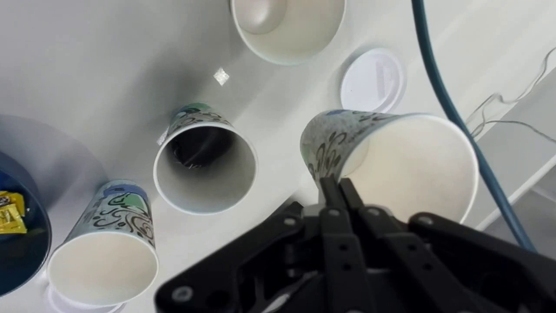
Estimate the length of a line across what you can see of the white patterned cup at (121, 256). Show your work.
Physical size: about 8.7 cm
Opposite edges: (75, 223), (153, 280)
Size in the image = sqrt((153 - 75)^2 + (280 - 223)^2) = 97 px
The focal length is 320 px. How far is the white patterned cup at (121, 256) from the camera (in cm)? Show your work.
Depth = focal length * physical size / size in the image = 320 * 8.7 / 97 = 28.7 cm
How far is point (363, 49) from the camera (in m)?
0.384
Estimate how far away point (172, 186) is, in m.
0.290
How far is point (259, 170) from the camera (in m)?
0.418
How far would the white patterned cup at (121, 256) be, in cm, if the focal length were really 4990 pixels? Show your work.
Depth = focal length * physical size / size in the image = 4990 * 8.7 / 97 = 447.6 cm
